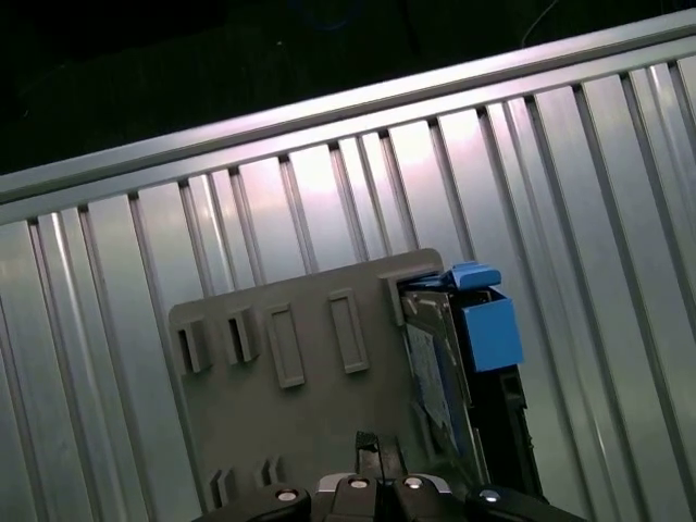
Input: Assess if the disk at (435, 381) is at a larger distance from the camera than the plate at (295, 425). Yes or no?
Output: no
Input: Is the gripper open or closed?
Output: Closed
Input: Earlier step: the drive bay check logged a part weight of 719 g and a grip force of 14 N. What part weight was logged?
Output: The logged part weight was 719 g.
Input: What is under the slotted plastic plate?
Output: The slotted plastic plate is on a ridged metal surface.
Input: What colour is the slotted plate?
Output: The slotted plate is grey.
Input: Please verify whether the lens is less than 0.1 m from point (181, 419). Yes or no?
Output: no
